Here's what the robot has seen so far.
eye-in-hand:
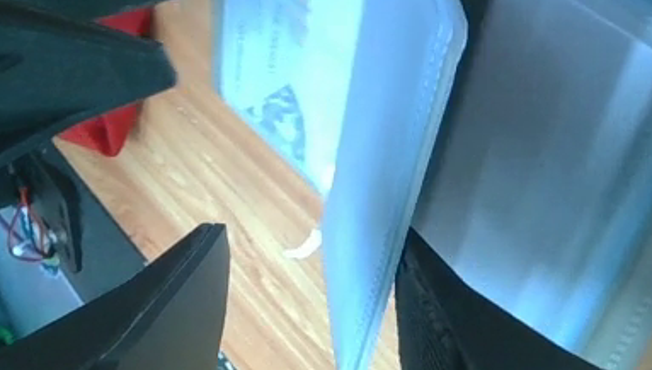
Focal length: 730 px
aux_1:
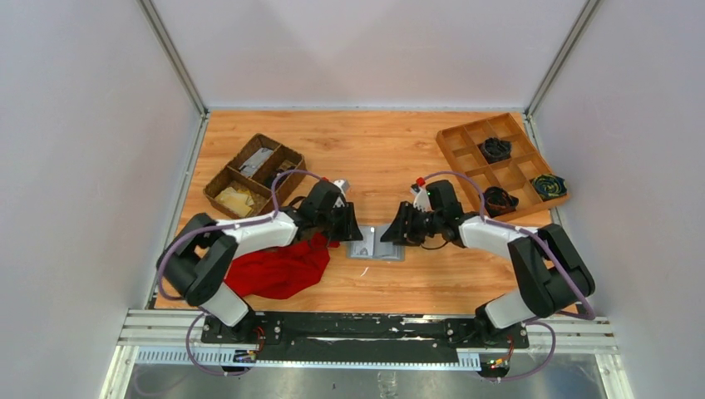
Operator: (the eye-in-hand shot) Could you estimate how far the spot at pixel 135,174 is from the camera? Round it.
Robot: about 36 centimeters
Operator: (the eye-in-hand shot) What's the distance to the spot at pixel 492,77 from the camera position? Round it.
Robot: about 14 centimeters
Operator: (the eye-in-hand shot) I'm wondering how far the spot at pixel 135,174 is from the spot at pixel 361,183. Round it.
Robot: about 23 centimeters
